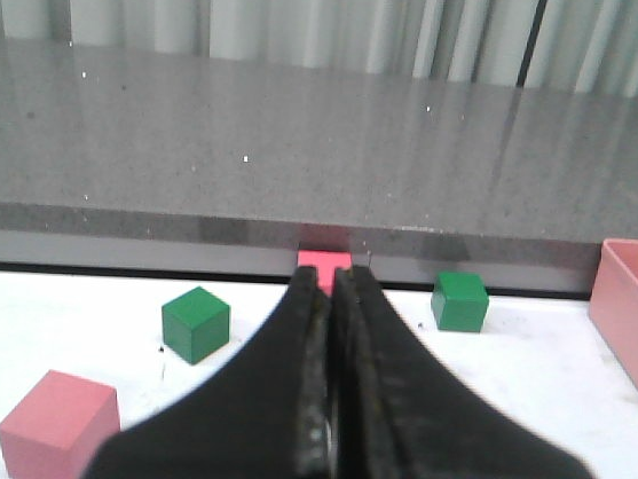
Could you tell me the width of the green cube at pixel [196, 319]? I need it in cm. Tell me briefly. 7.4 centimeters
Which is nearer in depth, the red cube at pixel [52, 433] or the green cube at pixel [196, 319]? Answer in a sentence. Pretty sure it's the red cube.
